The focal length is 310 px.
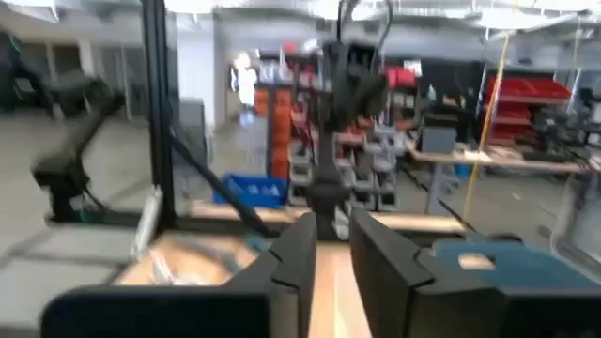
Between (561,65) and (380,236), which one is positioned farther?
(561,65)

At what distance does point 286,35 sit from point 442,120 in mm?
2971

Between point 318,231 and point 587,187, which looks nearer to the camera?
point 318,231

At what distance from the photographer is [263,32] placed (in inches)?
169.01

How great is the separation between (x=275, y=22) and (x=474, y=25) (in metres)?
2.724

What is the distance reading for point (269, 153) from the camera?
259.5 centimetres

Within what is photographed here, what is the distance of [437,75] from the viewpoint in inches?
163.34

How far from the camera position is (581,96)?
7.827 ft

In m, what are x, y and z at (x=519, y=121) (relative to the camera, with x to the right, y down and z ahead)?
(2.848, -0.635, 3.946)

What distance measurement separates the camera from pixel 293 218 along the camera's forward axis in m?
0.771

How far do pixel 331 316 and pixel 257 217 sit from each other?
0.984ft

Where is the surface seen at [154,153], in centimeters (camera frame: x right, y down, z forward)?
(-31.1, -3.4, 63.2)

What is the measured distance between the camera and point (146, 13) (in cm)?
56.4

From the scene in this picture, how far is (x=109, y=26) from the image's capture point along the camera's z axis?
12.560ft

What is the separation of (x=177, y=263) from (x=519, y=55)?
16.566 feet

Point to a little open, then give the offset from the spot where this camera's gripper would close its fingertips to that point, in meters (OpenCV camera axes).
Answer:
(331, 230), offset (0.055, 0.122, 0.594)

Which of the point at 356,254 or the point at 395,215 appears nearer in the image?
the point at 356,254

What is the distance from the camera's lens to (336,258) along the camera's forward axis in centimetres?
63.1
